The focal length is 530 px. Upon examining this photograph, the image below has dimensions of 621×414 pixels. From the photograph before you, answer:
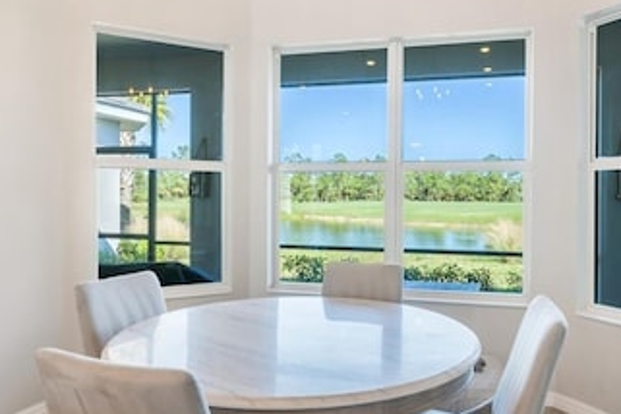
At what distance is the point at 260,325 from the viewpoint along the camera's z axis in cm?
203

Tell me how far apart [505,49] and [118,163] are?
8.56 ft

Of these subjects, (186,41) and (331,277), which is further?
(186,41)

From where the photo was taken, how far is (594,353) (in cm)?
285

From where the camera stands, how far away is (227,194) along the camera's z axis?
3790 mm

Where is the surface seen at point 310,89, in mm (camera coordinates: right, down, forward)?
(22, -844, 3807)

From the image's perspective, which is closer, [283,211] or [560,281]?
[560,281]

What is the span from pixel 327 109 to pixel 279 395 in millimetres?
2707

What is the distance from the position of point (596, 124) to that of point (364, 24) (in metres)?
1.62

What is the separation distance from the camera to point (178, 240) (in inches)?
148

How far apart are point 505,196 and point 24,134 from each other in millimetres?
2847

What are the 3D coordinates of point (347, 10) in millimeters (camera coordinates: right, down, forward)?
(267, -1331, 3543)

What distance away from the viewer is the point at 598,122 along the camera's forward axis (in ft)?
9.67

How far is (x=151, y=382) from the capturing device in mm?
1055

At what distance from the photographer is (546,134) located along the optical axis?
3.08 meters

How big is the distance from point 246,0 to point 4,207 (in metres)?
2.01

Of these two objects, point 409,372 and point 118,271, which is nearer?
point 409,372

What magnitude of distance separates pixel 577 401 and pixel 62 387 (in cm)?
285

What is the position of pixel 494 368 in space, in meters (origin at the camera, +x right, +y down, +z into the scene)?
(1.04, 0.91, 2.87)

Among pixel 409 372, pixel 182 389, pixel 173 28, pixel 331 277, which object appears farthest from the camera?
pixel 173 28

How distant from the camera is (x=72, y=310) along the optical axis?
11.0 feet

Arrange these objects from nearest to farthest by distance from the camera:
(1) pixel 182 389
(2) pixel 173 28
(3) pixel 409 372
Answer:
(1) pixel 182 389, (3) pixel 409 372, (2) pixel 173 28

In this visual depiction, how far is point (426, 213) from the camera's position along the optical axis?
11.6 feet
